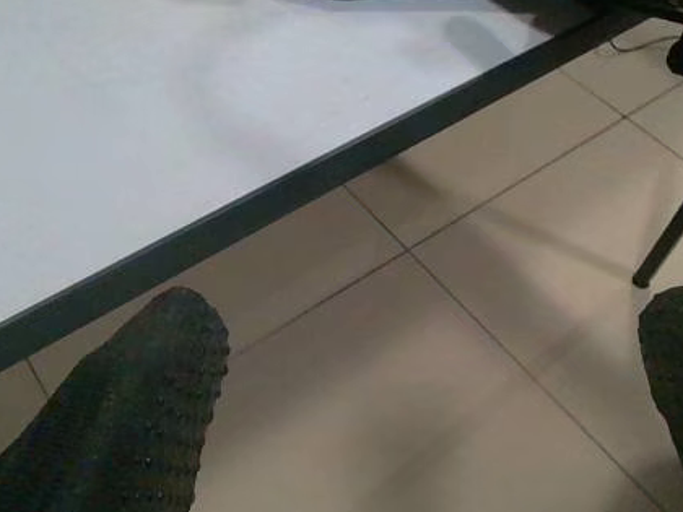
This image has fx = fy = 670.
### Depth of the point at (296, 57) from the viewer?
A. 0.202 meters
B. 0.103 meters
A

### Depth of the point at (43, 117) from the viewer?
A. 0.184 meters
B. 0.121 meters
A

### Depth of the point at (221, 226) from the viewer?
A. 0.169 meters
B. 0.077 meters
A

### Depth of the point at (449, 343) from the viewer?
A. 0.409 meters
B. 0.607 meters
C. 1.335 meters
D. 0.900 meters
D

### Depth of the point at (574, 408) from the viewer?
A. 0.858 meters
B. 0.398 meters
A

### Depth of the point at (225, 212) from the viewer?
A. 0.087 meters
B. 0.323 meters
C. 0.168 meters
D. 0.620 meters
C

